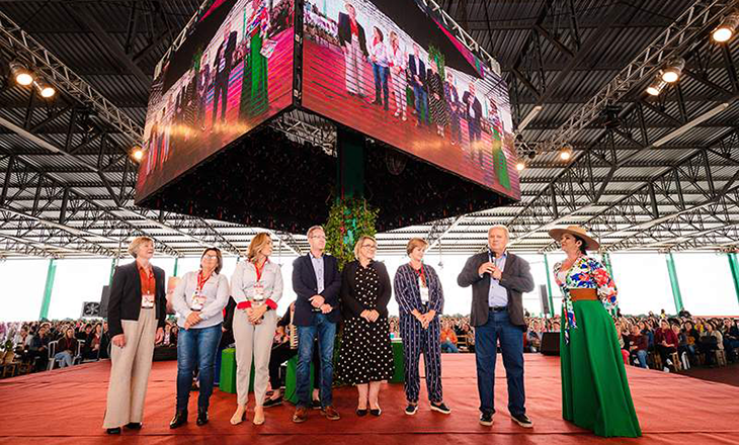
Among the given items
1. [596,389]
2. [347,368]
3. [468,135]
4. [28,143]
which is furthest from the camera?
[28,143]

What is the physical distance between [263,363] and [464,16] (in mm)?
5750

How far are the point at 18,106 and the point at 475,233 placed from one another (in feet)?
62.0

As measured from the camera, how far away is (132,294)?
2801 millimetres

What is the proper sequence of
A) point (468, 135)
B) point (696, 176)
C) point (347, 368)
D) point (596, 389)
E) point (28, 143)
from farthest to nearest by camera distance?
1. point (696, 176)
2. point (28, 143)
3. point (468, 135)
4. point (347, 368)
5. point (596, 389)

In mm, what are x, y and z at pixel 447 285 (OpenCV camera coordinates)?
(5153, 4156, 23922)

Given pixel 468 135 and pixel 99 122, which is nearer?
pixel 468 135

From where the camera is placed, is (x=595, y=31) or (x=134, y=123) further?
(x=134, y=123)

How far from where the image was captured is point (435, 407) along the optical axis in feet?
10.2

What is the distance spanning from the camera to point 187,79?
4387mm

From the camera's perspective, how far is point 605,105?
24.5 ft

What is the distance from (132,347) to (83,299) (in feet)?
94.7

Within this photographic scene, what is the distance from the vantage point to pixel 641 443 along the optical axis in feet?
7.84

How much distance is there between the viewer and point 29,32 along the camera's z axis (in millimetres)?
6457

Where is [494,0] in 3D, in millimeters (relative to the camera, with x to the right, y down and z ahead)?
(2093, -3720, 6098)

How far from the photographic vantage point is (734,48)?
7.07 metres

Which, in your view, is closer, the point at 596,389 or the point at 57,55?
the point at 596,389

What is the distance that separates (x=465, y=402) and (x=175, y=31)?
24.0 ft

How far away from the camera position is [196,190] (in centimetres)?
626

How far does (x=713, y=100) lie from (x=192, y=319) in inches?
449

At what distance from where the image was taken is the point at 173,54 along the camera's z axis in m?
5.13

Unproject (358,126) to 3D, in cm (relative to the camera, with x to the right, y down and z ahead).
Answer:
(-9, -84, 319)

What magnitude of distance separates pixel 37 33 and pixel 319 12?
6650 millimetres
